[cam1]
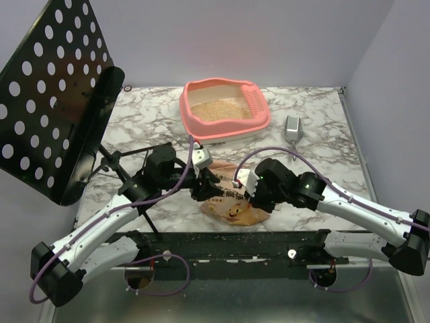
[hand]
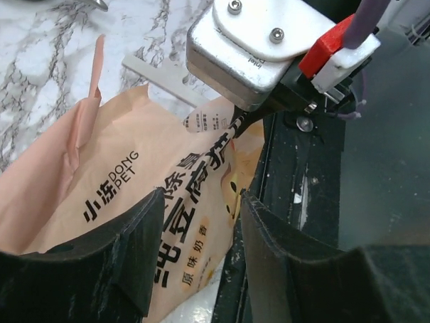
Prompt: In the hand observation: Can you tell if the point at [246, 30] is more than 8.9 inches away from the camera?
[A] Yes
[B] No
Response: B

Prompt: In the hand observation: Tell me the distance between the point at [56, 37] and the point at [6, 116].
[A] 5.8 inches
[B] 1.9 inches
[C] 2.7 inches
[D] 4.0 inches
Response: A

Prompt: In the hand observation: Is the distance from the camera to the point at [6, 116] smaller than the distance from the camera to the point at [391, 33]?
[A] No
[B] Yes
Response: B

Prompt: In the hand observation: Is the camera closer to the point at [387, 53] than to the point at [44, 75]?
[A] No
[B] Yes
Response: A

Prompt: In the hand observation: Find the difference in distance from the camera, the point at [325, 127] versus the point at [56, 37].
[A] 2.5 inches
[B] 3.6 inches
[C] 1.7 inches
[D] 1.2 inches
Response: A

